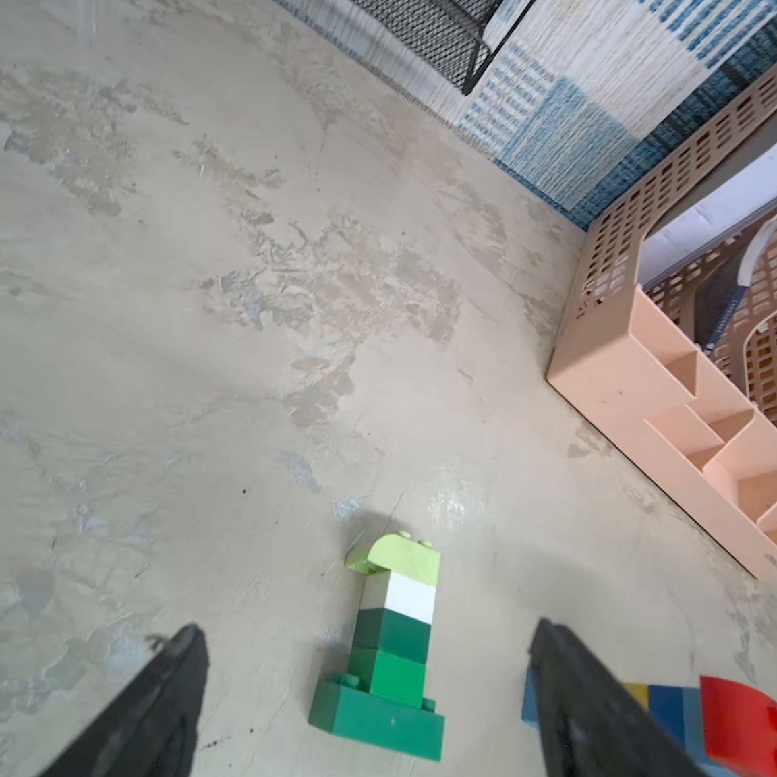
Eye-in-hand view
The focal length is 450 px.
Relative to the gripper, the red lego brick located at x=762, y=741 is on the right.
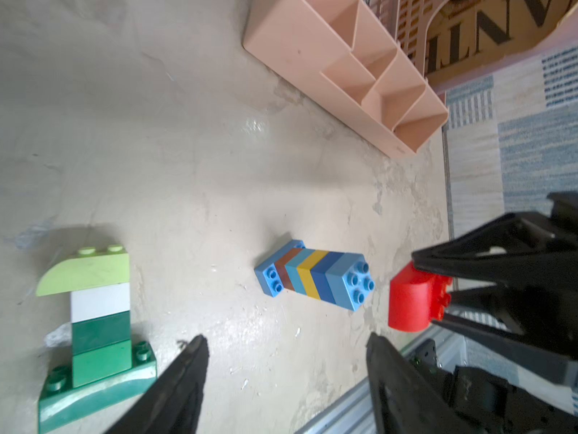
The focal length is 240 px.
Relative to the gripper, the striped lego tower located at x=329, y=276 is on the right.
